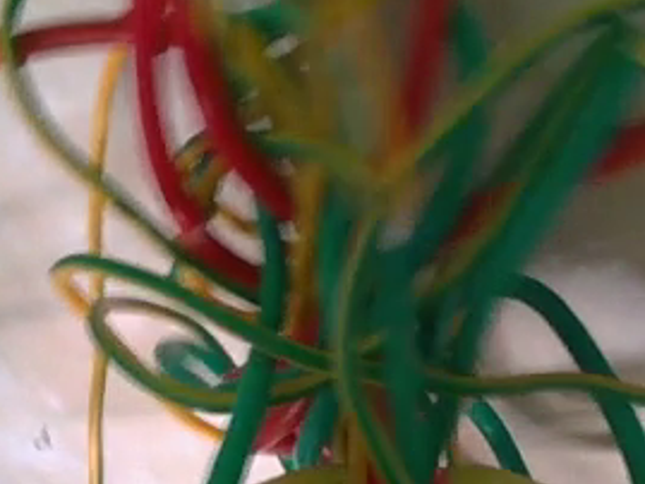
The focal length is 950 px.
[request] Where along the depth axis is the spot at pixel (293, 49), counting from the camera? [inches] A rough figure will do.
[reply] 4 inches.
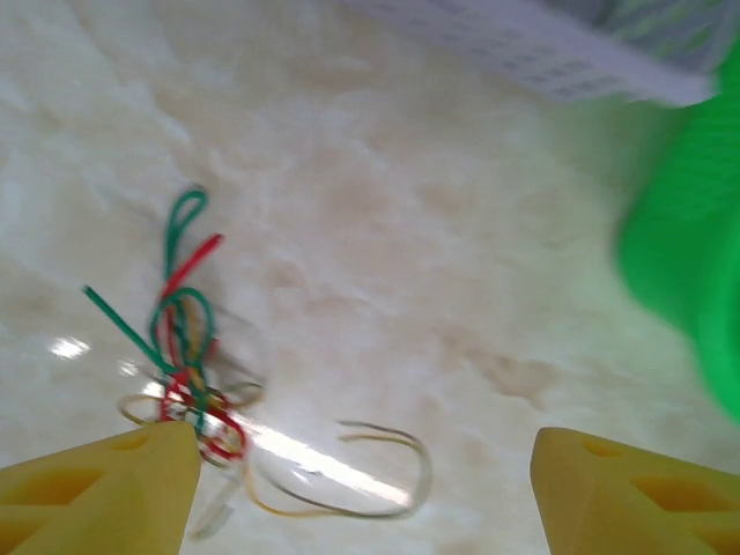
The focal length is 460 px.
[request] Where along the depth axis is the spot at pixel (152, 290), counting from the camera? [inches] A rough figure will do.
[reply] 8 inches.
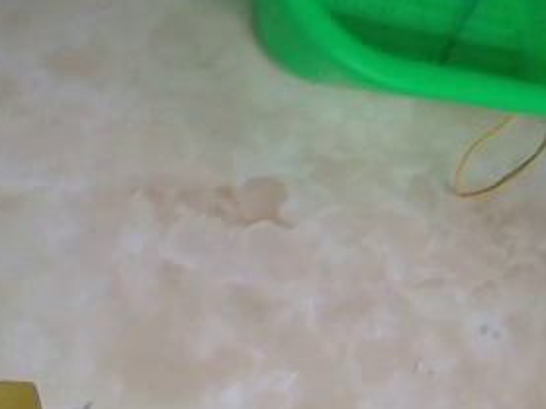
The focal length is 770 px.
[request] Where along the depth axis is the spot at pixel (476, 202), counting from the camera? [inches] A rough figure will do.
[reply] 18 inches.
